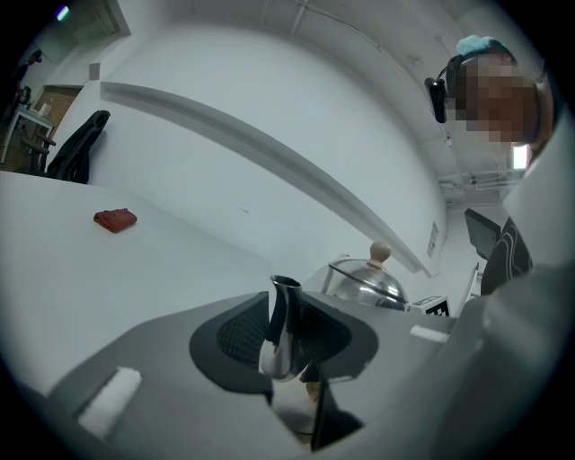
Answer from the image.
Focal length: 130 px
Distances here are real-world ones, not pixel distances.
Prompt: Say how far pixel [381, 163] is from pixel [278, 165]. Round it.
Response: approx. 97 cm

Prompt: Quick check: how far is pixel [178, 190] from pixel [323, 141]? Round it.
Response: approx. 108 cm

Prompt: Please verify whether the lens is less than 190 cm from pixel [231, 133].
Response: yep

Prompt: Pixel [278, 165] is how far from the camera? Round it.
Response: approx. 94 cm

